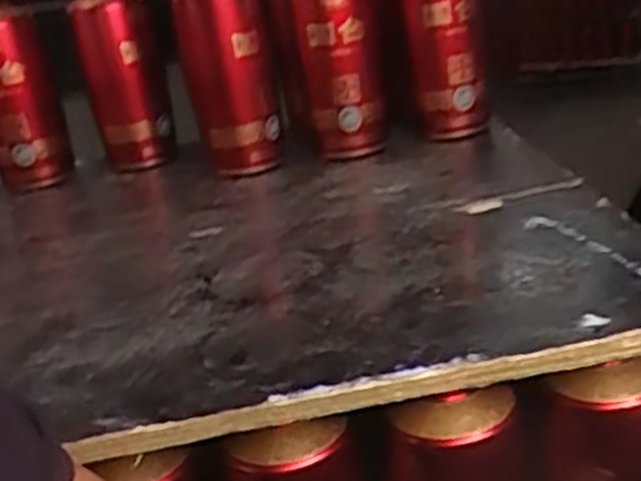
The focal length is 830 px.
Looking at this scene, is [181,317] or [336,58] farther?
[336,58]

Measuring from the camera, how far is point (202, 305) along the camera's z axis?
0.554 m

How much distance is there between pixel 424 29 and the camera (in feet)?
2.773

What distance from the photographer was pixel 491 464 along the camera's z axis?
49.5 centimetres

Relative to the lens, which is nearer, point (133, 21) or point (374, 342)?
point (374, 342)

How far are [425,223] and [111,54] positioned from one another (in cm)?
44.4

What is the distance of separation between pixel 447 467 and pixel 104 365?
215 millimetres

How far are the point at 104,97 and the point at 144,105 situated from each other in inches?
1.68

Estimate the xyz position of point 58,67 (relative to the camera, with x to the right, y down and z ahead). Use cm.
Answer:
(-27.6, -18.2, 89.5)

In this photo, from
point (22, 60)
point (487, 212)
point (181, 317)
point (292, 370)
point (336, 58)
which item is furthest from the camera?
point (22, 60)

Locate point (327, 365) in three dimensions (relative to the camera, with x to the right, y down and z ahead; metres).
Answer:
(0.004, 0.066, 0.440)

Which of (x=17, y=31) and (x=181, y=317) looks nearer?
(x=181, y=317)

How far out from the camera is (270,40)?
835 millimetres

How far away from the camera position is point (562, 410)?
0.470 m

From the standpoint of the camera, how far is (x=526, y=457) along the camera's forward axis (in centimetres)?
48.6

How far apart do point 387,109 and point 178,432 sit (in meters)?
0.579

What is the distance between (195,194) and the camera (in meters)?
0.886

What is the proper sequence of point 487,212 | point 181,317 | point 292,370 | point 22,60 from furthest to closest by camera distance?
point 22,60, point 487,212, point 181,317, point 292,370

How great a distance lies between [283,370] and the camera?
44.0 centimetres

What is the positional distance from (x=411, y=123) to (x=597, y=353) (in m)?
0.494

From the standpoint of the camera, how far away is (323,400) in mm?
412

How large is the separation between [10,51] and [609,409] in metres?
0.705

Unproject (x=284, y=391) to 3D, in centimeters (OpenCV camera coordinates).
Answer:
(-1.8, 7.6, 42.0)
